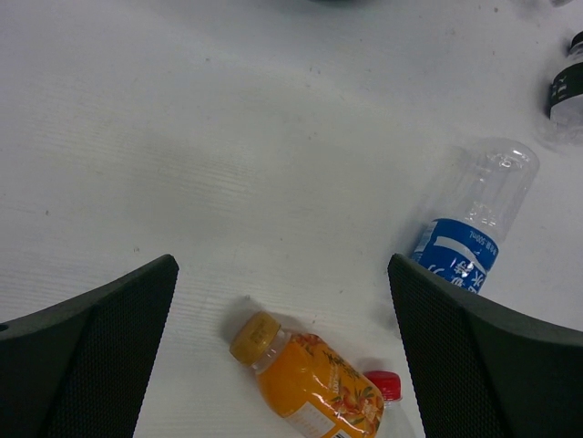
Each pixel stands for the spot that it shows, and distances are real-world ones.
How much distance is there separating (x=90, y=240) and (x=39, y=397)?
0.187 metres

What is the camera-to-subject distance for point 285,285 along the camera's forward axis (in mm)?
300

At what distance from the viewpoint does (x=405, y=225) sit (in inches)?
13.55

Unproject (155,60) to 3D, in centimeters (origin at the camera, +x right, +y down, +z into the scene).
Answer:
(-10.4, -11.8, 25.8)

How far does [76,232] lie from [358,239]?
224mm

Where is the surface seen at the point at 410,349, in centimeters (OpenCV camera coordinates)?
(3.8, 4.3, 11.8)

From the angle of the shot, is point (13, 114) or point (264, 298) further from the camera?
point (264, 298)

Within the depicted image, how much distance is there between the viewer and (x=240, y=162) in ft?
0.928

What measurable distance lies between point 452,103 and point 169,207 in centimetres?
29.4

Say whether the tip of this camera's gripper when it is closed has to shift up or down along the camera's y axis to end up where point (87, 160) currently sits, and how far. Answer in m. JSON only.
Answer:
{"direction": "up", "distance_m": 0.067}

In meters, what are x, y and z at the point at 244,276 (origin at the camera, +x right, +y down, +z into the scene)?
(-0.043, 0.044, 0.286)

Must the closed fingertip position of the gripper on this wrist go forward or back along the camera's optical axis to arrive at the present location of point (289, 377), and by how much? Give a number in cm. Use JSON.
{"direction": "forward", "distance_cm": 9.7}

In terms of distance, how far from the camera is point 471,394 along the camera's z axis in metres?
0.071

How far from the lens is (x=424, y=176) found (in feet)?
1.153

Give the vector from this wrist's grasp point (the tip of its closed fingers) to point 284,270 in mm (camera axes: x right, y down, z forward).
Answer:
(-3, 16, 151)

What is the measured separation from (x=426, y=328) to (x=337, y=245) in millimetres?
220

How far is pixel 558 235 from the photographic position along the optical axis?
431 mm

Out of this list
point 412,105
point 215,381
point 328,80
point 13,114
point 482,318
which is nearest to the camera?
point 482,318

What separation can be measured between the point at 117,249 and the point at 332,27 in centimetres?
25.4

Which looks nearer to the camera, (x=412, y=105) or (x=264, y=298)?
(x=264, y=298)

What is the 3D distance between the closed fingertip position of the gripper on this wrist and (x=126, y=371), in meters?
0.063

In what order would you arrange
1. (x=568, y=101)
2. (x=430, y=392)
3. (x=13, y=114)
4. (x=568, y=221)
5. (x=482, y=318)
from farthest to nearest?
1. (x=568, y=221)
2. (x=568, y=101)
3. (x=13, y=114)
4. (x=430, y=392)
5. (x=482, y=318)

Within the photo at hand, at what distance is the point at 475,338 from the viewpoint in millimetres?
69

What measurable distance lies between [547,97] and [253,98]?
1.177ft

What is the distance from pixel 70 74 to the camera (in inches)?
9.38

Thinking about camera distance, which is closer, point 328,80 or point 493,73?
point 328,80

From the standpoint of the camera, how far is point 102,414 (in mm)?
102
